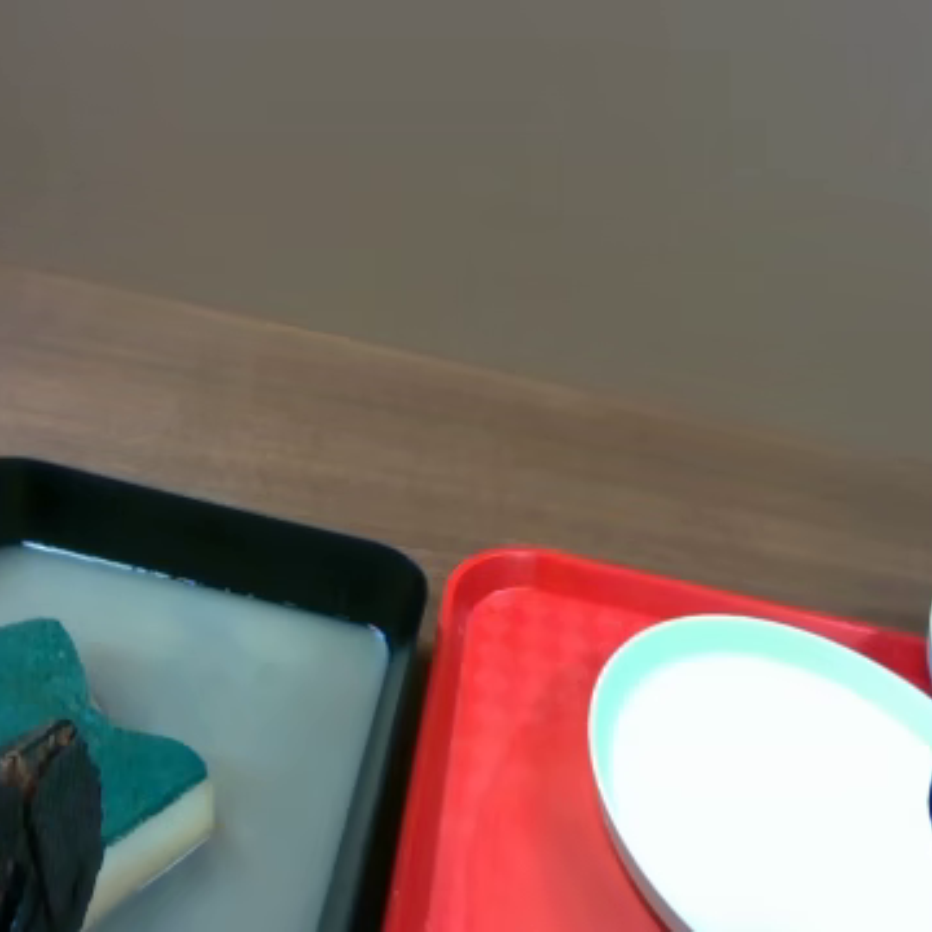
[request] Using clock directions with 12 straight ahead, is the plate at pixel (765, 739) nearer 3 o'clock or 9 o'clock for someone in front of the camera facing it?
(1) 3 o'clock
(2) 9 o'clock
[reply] 2
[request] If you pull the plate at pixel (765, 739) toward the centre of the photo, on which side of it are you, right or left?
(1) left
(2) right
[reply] 1
